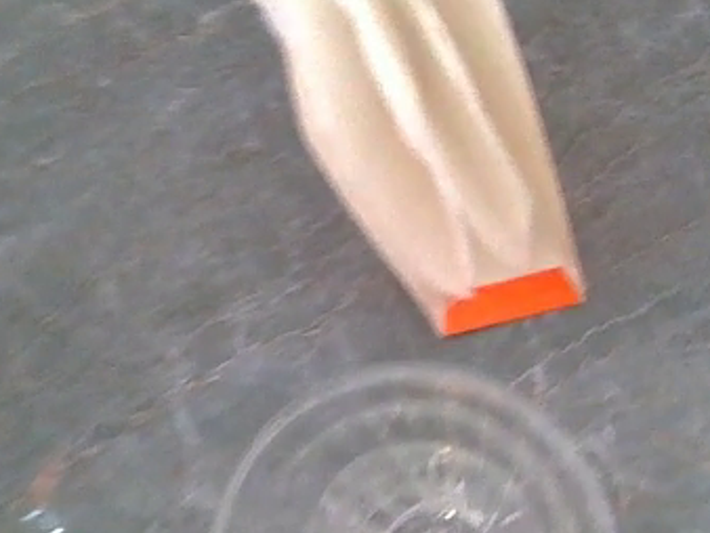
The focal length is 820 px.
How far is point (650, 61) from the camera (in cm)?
31.8
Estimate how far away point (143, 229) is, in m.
0.34
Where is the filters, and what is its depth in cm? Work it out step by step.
Pixel: (404, 89)
Edge pixels: (296, 118), (513, 38)
Size in pixels = sqrt((513 - 296)^2 + (118 - 38)^2) = 231 px
Real size ≈ 6.5 cm
Depth = focal length * real size / size in pixels = 820 * 6.5 / 231 = 23.1 cm
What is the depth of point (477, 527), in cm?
28.8
